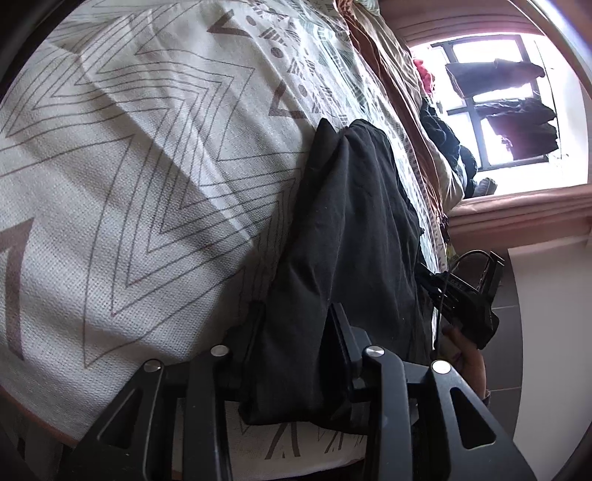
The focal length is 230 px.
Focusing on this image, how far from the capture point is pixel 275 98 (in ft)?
0.44

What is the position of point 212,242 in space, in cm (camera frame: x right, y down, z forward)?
(-3.5, -0.4, 9.4)

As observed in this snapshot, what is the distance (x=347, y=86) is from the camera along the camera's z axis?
0.33 metres

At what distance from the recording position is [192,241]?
8.6cm

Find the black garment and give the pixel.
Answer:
(345, 236)

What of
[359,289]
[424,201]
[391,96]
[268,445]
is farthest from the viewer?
[424,201]

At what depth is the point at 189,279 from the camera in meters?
0.09

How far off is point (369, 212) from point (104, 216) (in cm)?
16.5

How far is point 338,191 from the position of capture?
14.1 centimetres

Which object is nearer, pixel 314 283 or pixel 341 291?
pixel 314 283

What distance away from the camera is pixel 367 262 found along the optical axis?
0.512 ft

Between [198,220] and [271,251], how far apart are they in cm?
4.7

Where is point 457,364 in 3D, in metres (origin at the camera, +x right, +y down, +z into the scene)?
(0.193, 0.134, 0.192)

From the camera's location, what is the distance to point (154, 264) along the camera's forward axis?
0.07m

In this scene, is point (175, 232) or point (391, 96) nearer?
point (175, 232)

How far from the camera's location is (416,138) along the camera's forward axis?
2.421 feet

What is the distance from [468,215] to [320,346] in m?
1.90
